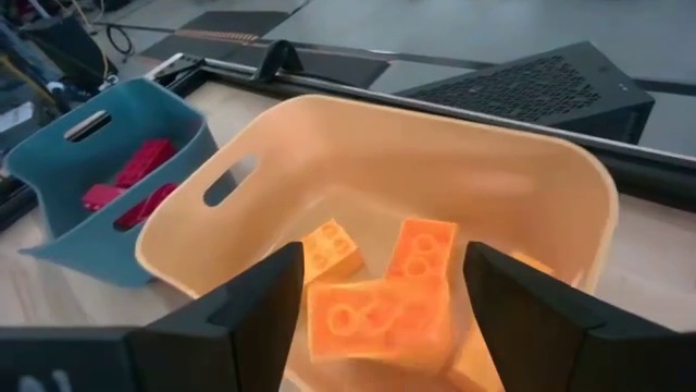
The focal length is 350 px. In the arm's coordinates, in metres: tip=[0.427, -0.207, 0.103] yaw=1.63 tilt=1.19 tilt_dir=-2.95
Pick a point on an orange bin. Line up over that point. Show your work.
Orange bin: at (327, 143)
Where the gripper would land: (426, 349)
Offset right in the picture: about -0.044 m
Offset up in the picture: about 0.139 m
Picture right, in the arm's axes = (cos(yaw), sin(yaw)) = (cos(1.63), sin(1.63)) = (-0.059, 0.998)
Picture up, in the arm's axes = (-sin(yaw), cos(yaw)) = (-0.998, -0.059)
Move = offset right * picture right + offset up * picture up = -0.044 * (-0.059, 0.998) + 0.139 * (-0.998, -0.059) = (-0.136, -0.052) m
Goal = tip + move = (0.427, -0.207) + (-0.136, -0.052) = (0.291, -0.259) m
Distance to move = sqrt((-0.136)^2 + (-0.052)^2) = 0.146 m
Lined up before the move (within 0.02 m)? 0.146 >= 0.02, so no
